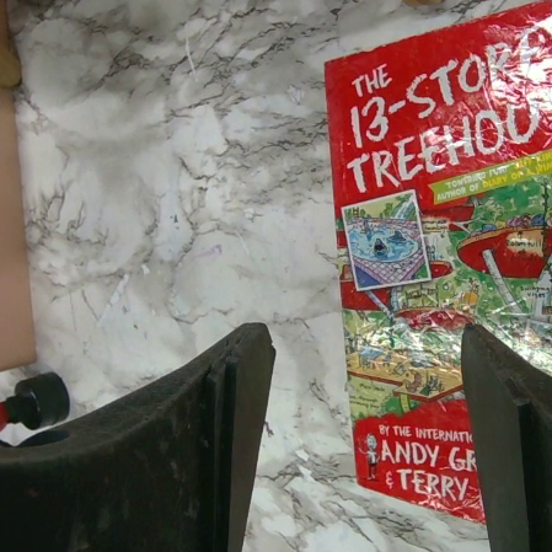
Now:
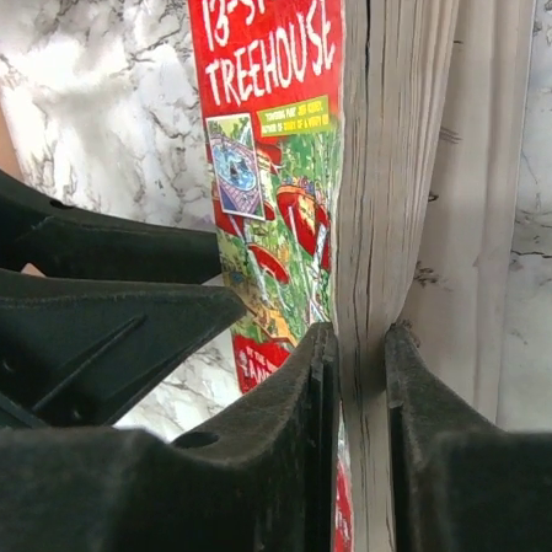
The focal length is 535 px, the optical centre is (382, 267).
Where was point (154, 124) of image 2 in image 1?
[180, 168]
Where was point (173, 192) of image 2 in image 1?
[188, 225]
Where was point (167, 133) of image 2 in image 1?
[192, 175]
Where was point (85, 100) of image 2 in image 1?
[114, 146]
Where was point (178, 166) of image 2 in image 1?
[198, 203]
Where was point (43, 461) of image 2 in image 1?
on the gripper
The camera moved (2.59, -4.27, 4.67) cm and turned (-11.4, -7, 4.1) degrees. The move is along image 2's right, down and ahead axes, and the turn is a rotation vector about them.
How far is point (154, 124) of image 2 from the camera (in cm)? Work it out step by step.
Same point in image 1: (180, 168)
Lens distortion: small
Corrected for the turn = (180, 168) rotated by (11.4, 7, -4.1) degrees = (233, 72)
Parallax in x = 233 - 154 = 79 px
Pixels from centre = 233 - 382 = -149 px
Depth = (focal length * move right - pixels from centre * move ahead) / parallax = (535 * 2.59 - (-149) * 4.67) / 79 = (1385.65 - (-695.83)) / 79 = 2081.48 / 79 = 26.3 cm
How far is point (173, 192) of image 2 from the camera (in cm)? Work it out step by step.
Same point in image 1: (188, 225)
Lens distortion: small
Corrected for the turn = (188, 225) rotated by (11.4, 7, -4.1) degrees = (248, 130)
Parallax in x = 248 - 173 = 75 px
Pixels from centre = 248 - 382 = -134 px
Depth = (focal length * move right - pixels from centre * move ahead) / parallax = (535 * 2.59 - (-134) * 4.67) / 75 = (1385.65 - (-625.78)) / 75 = 2011.43 / 75 = 26.8 cm
